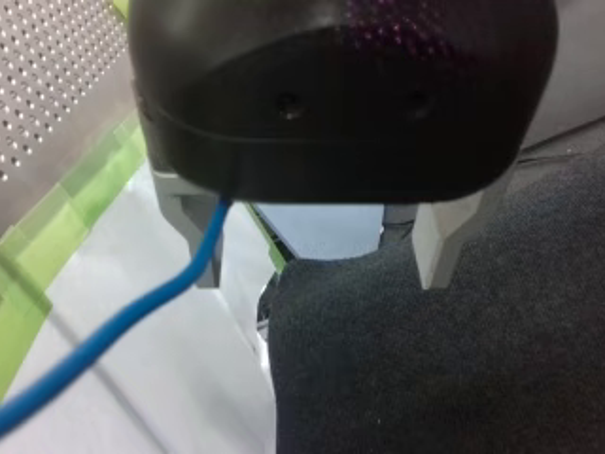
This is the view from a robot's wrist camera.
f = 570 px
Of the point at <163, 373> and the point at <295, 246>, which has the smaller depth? the point at <163, 373>
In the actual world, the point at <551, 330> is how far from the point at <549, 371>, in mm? 46 mm
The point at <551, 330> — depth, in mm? 597 mm
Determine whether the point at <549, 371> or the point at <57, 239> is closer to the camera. the point at <57, 239>
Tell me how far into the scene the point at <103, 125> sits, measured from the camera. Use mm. 505 mm
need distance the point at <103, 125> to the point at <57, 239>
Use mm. 159 mm
